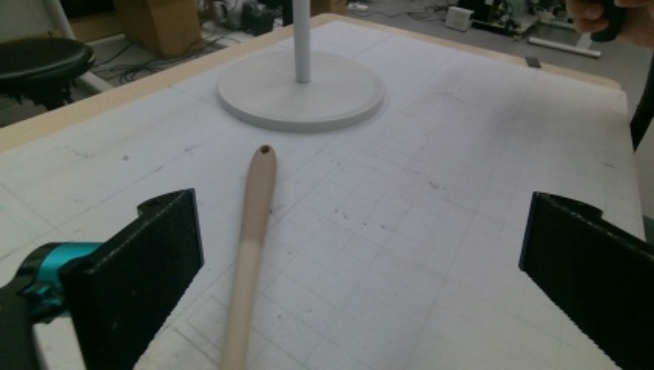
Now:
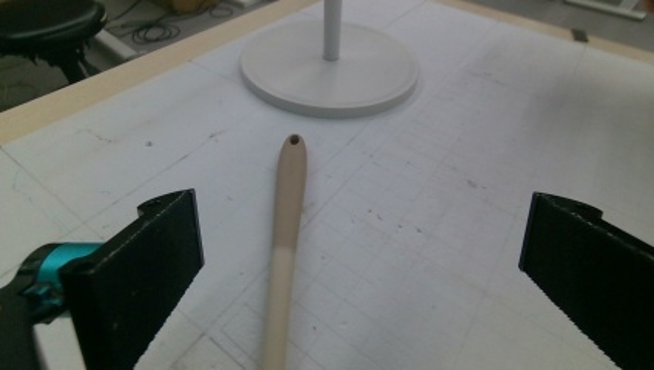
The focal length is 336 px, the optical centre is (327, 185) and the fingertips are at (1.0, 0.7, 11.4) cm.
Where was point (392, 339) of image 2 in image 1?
[355, 324]
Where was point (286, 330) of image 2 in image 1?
[249, 319]
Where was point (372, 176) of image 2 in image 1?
[339, 181]
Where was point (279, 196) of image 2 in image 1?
[248, 198]
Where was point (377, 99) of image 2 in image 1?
[345, 114]
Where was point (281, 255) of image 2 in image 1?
[248, 249]
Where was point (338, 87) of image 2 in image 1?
[309, 104]
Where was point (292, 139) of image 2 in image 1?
[263, 149]
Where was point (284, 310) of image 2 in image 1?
[249, 299]
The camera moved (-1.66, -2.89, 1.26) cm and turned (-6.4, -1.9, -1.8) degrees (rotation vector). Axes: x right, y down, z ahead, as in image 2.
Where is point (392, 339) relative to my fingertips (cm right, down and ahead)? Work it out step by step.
Same point in image 1: (355, 324)
Lens distortion: small
With the camera's turn undone = (355, 324) rotated by (6.4, 1.9, 1.8) degrees = (361, 283)
Parallax in y = 283 - 339 = -56 px
Pixels from centre = 283 - 185 = 98 px
Depth = (focal length * move down - pixels from centre * move ahead) / parallax = (336 * (-2.89) - 98 * 1.26) / (-56) = (-971.04 - 123.48) / (-56) = -1094.52 / (-56) = 19.5 cm
Right of the camera = (x - centre x) * depth / focal length = (392 - 327) * 19.5 / 336 = 3.8 cm
Down from the camera = (y - centre y) * depth / focal length = (339 - 185) * 19.5 / 336 = 8.9 cm
From the fingertips = (right, down, depth) - fingertips = (3.8, 8.9, 19.5) - (1.0, 0.7, 11.4) = (2.8, 8.2, 8.1) cm
Between the fingers? no
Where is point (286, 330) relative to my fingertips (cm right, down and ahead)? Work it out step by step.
Same point in image 1: (249, 319)
Lens distortion: small
With the camera's turn undone = (249, 319) rotated by (6.4, 1.9, 1.8) degrees = (260, 274)
Parallax in y = 274 - 330 = -56 px
Pixels from centre = 274 - 185 = 89 px
Depth = (focal length * move down - pixels from centre * move ahead) / parallax = (336 * (-2.89) - 89 * 1.26) / (-56) = (-971.04 - 112.14) / (-56) = -1083.18 / (-56) = 19.3 cm
Right of the camera = (x - centre x) * depth / focal length = (286 - 327) * 19.3 / 336 = -2.4 cm
Down from the camera = (y - centre y) * depth / focal length = (330 - 185) * 19.3 / 336 = 8.3 cm
From the fingertips = (right, down, depth) - fingertips = (-2.4, 8.3, 19.3) - (1.0, 0.7, 11.4) = (-3.4, 7.6, 7.9) cm
Between the fingers? no
